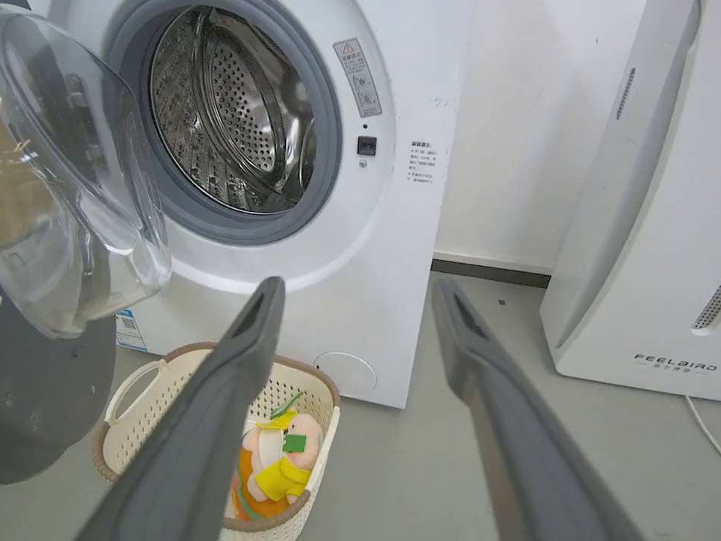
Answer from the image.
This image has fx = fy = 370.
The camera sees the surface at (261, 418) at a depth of 65 cm.
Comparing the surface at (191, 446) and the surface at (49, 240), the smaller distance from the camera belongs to the surface at (191, 446).
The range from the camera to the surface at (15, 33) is 22 cm.
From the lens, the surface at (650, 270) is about 59 cm away.
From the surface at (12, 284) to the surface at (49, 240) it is 4 cm.
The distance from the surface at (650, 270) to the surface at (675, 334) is 16 cm.
